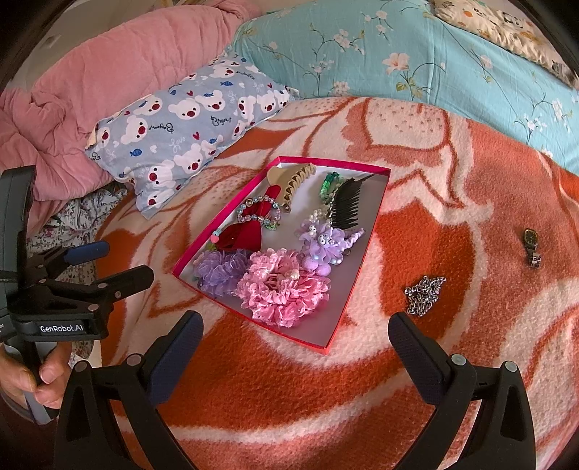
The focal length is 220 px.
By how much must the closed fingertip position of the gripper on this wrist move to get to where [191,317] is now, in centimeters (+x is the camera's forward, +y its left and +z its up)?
(-3.5, 4.9, 0.4)

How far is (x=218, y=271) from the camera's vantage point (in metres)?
0.230

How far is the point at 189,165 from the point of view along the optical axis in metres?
0.443

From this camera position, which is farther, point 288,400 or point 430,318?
point 430,318

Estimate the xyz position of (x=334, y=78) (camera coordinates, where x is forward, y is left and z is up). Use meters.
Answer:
(0.456, -0.107, 0.447)

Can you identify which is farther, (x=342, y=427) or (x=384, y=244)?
(x=384, y=244)

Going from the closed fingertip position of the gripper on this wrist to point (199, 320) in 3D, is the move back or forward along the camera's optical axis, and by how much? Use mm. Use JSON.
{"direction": "back", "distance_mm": 29}

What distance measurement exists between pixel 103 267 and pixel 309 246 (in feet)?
1.442

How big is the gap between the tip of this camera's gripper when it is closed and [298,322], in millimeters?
77

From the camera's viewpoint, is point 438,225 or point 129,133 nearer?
point 438,225

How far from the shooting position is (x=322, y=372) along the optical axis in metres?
0.179

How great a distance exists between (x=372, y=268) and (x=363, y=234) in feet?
0.133

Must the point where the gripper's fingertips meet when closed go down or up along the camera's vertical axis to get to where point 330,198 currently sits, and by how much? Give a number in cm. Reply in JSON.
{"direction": "up", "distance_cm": 10.5}

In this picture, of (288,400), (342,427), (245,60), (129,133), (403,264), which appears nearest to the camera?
(342,427)

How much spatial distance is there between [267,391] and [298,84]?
28.23 inches

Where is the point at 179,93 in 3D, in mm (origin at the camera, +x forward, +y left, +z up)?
(381, 271, 366)

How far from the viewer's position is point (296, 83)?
0.535 metres

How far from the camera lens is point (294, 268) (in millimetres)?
219

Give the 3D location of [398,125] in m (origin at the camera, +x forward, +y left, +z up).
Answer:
(0.401, -0.232, 0.272)

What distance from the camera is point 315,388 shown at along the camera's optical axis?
16.9cm

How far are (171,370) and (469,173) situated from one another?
48.0 centimetres

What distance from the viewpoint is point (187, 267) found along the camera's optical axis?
27.3 cm

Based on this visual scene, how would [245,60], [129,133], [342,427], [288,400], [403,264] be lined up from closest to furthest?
[342,427], [288,400], [403,264], [129,133], [245,60]

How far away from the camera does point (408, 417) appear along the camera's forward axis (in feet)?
0.417

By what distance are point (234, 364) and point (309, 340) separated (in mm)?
81

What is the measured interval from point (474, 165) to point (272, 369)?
1.573 ft

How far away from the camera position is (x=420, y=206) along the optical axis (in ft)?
0.957
